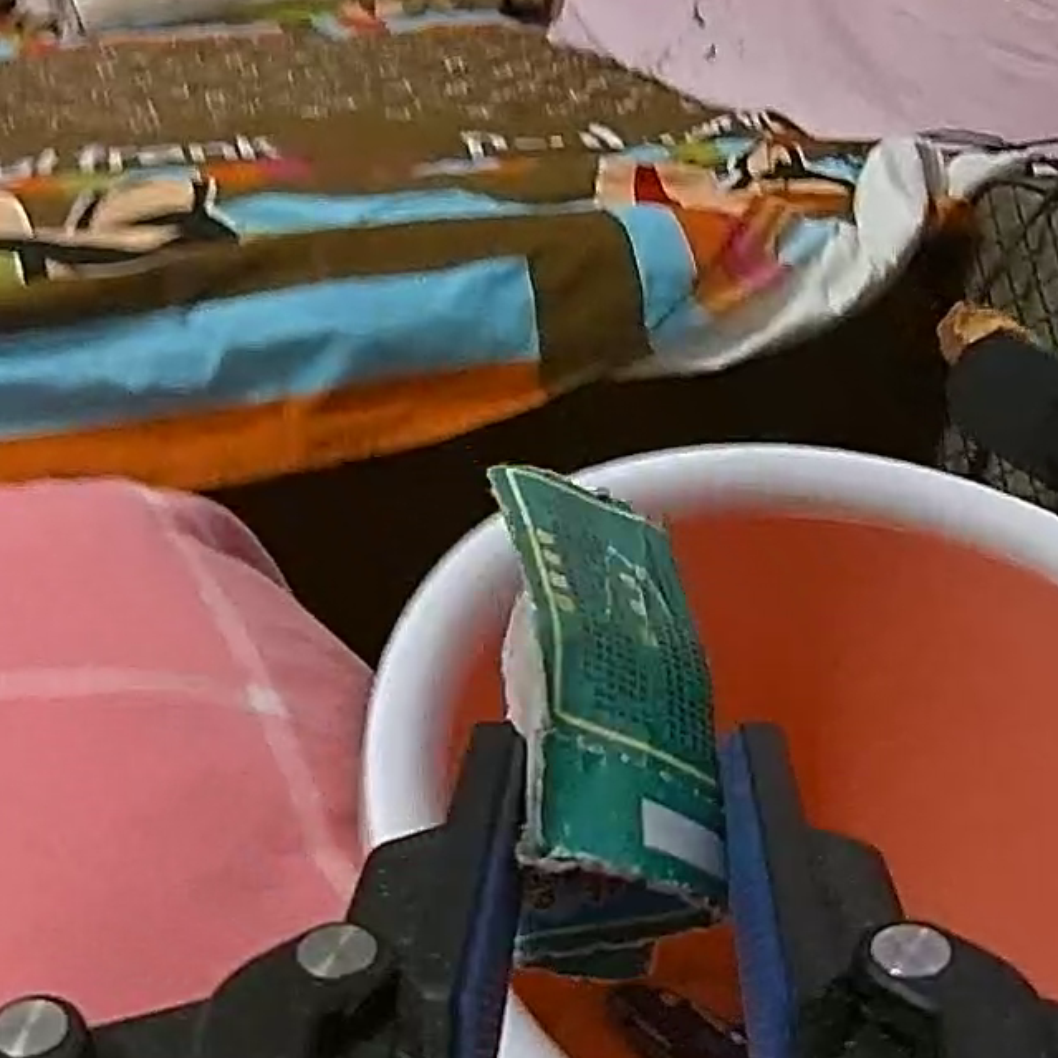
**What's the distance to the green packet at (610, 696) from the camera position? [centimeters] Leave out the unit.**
11.4

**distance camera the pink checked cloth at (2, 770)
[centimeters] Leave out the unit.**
16.2

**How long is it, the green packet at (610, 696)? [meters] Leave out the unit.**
0.062

